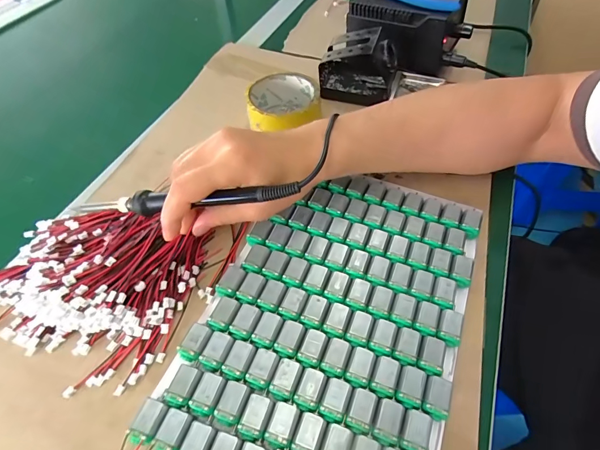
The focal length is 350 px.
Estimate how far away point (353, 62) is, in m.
0.425
